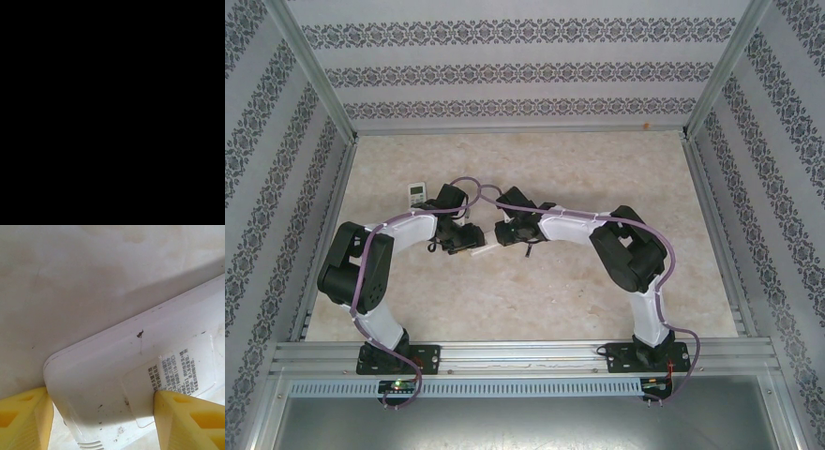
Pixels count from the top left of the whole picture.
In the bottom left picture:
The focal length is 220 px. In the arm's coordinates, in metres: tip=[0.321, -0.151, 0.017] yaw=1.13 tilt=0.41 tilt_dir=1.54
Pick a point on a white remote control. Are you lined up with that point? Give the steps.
White remote control: pixel (168, 360)
Going straight down, the gripper lands at: (104, 397)
Offset right in the picture ≈ 0.022 m
Offset up in the picture ≈ 0.018 m
Picture right, in the arm's axes = (cos(yaw), sin(yaw)) = (cos(1.13), sin(1.13)) = (0.427, 0.904)
Picture up, in the arm's axes = (-sin(yaw), cos(yaw)) = (-0.904, 0.427)
Move = offset right × picture right + offset up × picture up = 0.022 × (0.427, 0.904) + 0.018 × (-0.904, 0.427) = (-0.007, 0.028) m
New position = tip + move = (0.321, -0.151) + (-0.007, 0.028) = (0.314, -0.123) m
Distance to move = √((-0.007)² + 0.028²) = 0.029 m
Lined up (within 0.02 m)? 0.029 ≥ 0.02, so no
